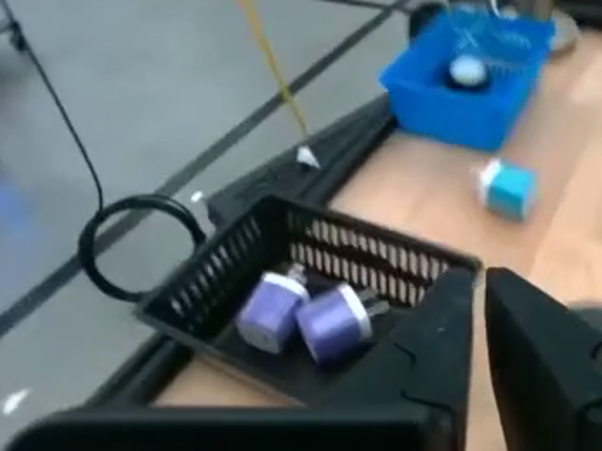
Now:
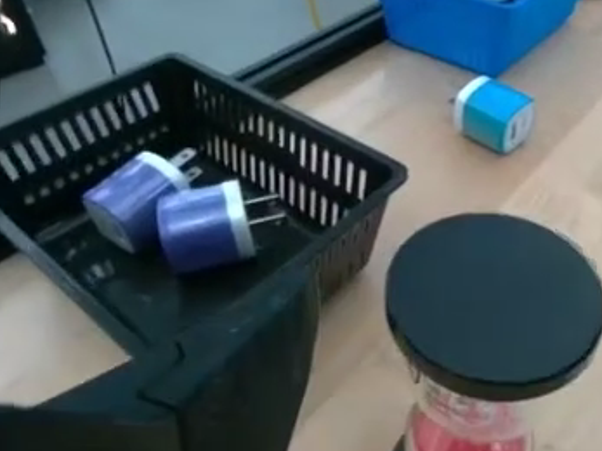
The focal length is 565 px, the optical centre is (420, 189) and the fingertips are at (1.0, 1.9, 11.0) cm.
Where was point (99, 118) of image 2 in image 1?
[225, 254]
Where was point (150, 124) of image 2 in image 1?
[256, 247]
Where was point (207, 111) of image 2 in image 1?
[303, 233]
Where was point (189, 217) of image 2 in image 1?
[326, 321]
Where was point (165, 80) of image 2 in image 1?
[263, 212]
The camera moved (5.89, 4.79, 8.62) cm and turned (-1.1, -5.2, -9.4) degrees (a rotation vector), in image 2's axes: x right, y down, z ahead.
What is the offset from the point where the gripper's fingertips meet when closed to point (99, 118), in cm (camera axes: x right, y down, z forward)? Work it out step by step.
In image 1: (225, 254)
Lens distortion: small
With the camera's turn undone = (225, 254) rotated by (1.1, 5.2, 9.4) degrees = (274, 214)
Parallax in x = 274 - 99 = 175 px
Pixels from centre = 274 - 420 = -146 px
Depth = (focal length * move right - pixels from centre * move ahead) / parallax = (565 * 5.89 - (-146) * 8.62) / 175 = (3327.85 - (-1258.52)) / 175 = 4586.37 / 175 = 26.2 cm
Right of the camera = (x - centre x) * depth / focal length = (99 - 420) * 26.2 / 565 = -14.9 cm
Down from the camera = (y - centre y) * depth / focal length = (118 - 189) * 26.2 / 565 = -3.3 cm
Offset = (right, down, depth) - fingertips = (-14.9, -3.3, 26.2) - (1.0, 1.9, 11.0) = (-15.9, -5.2, 15.2) cm
Is that point where the fingertips would close? no
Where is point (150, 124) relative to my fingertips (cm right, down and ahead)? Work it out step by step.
In image 1: (256, 247)
Lens distortion: small
With the camera's turn undone = (256, 247) rotated by (1.1, 5.2, 9.4) degrees = (304, 212)
Parallax in x = 304 - 150 = 154 px
Pixels from centre = 304 - 420 = -116 px
Depth = (focal length * move right - pixels from centre * move ahead) / parallax = (565 * 5.89 - (-116) * 8.62) / 154 = (3327.85 - (-999.92)) / 154 = 4327.77 / 154 = 28.1 cm
Right of the camera: about -13.6 cm
Down from the camera: about -3.3 cm
Offset = (right, down, depth) - fingertips = (-13.6, -3.3, 28.1) - (1.0, 1.9, 11.0) = (-14.6, -5.2, 17.1) cm
Is that point where the fingertips would close? no
